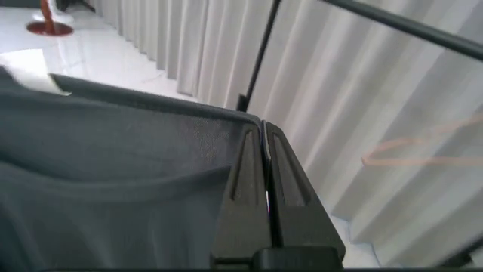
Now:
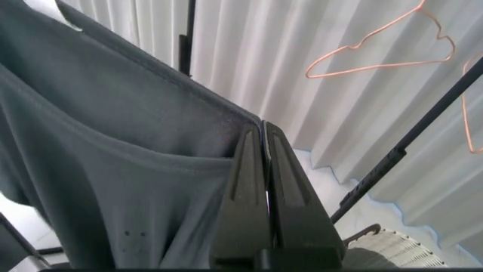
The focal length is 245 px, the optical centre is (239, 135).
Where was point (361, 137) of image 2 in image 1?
[411, 219]
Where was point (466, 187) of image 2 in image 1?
out of view
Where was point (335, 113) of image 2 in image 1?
[383, 187]
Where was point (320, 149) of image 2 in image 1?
[362, 222]
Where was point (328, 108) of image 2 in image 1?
[376, 180]
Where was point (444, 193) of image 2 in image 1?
out of view
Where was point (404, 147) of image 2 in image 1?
[470, 254]
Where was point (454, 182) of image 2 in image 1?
out of view
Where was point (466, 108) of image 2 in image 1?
out of view
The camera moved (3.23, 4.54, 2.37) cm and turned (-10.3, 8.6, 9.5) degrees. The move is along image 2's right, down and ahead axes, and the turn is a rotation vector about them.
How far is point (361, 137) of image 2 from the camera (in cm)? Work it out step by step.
Match in image 1: (411, 219)
Lens distortion: small
With the camera's turn undone = (411, 219) rotated by (10.3, -8.6, -9.5) degrees = (363, 144)
Disparity in y = 144 - 137 = 7 px, too small to triangulate
Depth by eye ~ 127.8 cm
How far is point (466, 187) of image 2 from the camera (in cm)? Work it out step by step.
Match in image 1: out of view, so can't triangulate
Depth by eye ~ 108.6 cm
